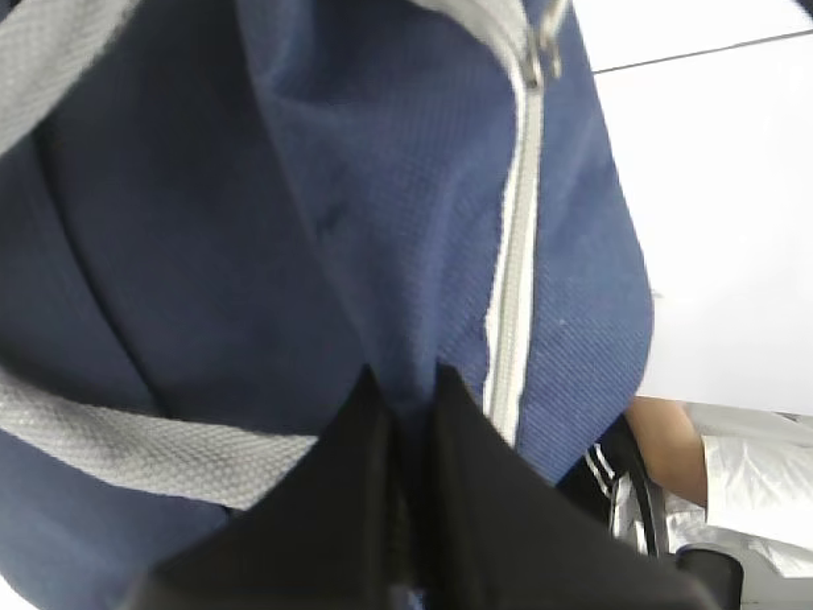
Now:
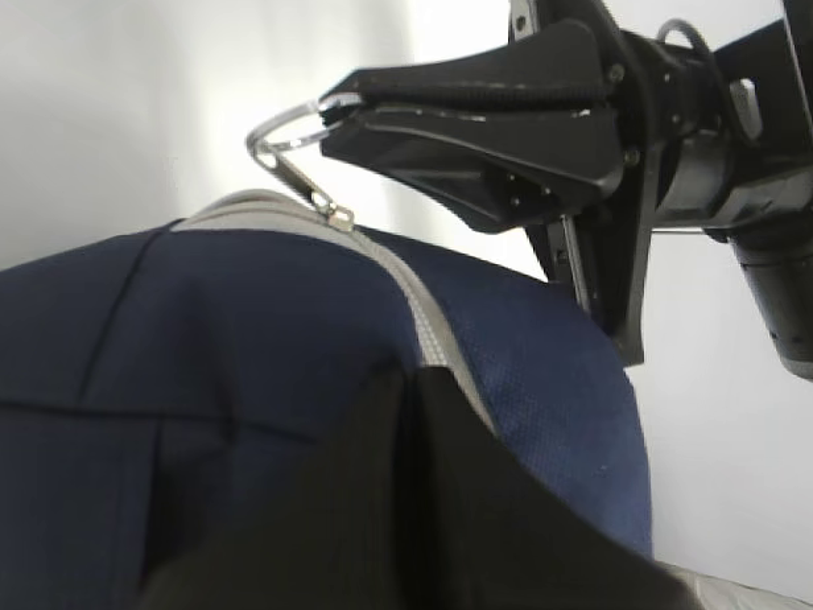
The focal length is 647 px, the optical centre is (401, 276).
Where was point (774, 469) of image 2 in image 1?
[810, 295]
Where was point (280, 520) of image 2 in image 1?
on the gripper
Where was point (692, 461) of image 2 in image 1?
[725, 300]
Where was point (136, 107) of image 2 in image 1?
out of view
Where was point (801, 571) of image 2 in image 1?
out of view
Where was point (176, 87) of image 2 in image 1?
out of view
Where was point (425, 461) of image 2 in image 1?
on the gripper
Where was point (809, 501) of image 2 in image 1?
out of view
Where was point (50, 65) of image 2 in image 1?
out of view
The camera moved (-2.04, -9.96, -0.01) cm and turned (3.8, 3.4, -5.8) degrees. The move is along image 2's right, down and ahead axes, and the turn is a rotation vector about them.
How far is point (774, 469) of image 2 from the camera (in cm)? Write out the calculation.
Match in image 1: (810, 295)
Lens distortion: small
Without the rotation = (810, 295) rotated by (-3.8, -3.4, 5.8) degrees = (755, 375)
Shift in y = 375 - 469 = -94 px
Pixels from centre = 375 - 276 = 99 px
Depth = (focal length * move down - pixels from centre * move ahead) / shift = (647 * (-9.96) - 99 * (-0.01)) / (-94) = (-6444.12 - (-0.99)) / (-94) = -6443.13 / (-94) = 68.5 cm
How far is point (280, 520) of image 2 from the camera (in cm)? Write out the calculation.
Match in image 1: it moves with the camera, so can't triangulate
Depth by eye ~ 6.8 cm
